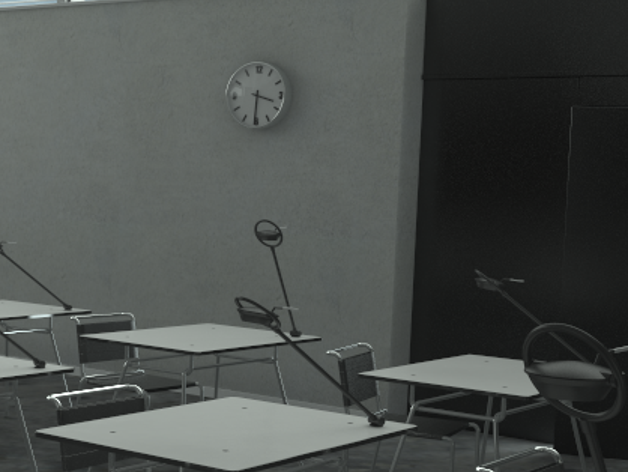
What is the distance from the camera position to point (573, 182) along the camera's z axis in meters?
6.93

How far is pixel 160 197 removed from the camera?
28.0ft

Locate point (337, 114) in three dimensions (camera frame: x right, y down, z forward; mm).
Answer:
(133, -704, 7768)

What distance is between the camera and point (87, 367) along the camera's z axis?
8.93 meters

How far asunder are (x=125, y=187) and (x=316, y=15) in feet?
5.91

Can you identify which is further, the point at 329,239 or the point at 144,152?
the point at 144,152

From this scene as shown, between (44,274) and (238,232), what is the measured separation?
1.73m

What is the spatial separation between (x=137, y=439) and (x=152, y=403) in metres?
4.49

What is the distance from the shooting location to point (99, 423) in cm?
379

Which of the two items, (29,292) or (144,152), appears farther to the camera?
(29,292)

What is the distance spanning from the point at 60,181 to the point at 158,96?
1024 millimetres

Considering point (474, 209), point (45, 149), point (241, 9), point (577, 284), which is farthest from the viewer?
point (45, 149)

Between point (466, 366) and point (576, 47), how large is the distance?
2463 millimetres

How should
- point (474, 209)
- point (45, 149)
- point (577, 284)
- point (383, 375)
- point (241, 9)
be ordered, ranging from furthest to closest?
point (45, 149), point (241, 9), point (474, 209), point (577, 284), point (383, 375)

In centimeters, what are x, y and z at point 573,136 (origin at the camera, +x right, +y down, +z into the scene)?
(133, -51, 692)

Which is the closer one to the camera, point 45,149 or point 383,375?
point 383,375

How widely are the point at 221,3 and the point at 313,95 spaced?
0.93 meters

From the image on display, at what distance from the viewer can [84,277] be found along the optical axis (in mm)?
8933

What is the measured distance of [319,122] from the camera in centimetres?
784

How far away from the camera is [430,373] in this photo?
16.8ft

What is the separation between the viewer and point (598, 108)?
22.6ft

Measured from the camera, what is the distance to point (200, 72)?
27.4 ft

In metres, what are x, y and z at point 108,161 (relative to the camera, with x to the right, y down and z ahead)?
(-1.36, -0.49, 8.80)
